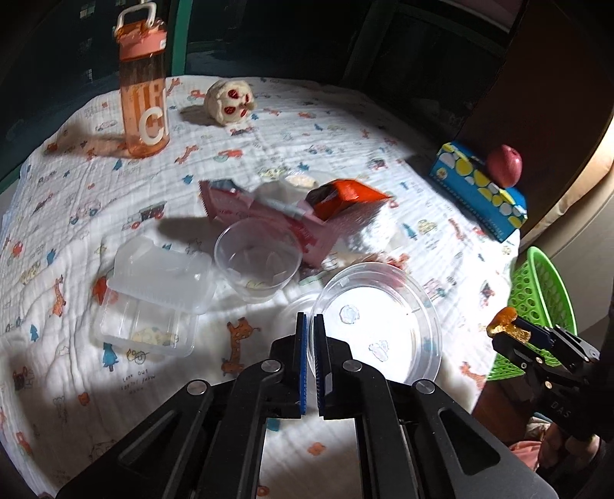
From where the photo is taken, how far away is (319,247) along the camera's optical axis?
192mm

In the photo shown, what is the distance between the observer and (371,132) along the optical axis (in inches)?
18.90

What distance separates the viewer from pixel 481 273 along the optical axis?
0.292m

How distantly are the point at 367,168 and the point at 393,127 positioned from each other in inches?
12.39

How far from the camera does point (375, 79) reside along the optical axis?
2.118ft

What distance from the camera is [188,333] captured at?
0.169 metres

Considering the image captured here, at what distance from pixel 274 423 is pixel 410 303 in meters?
0.135

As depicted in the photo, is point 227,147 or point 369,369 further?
point 227,147

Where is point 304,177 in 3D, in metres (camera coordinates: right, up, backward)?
(-0.003, 0.099, -0.268)

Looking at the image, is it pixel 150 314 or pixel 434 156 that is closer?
pixel 150 314

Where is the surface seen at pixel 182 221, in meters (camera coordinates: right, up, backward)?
(-0.133, 0.042, -0.226)

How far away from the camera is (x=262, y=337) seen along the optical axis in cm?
18.3

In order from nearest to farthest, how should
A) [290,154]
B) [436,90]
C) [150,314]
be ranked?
[150,314] < [290,154] < [436,90]

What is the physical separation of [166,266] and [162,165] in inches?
8.13

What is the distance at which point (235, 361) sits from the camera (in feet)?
0.547

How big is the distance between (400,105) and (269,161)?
627mm

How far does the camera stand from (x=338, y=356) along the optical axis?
87 millimetres
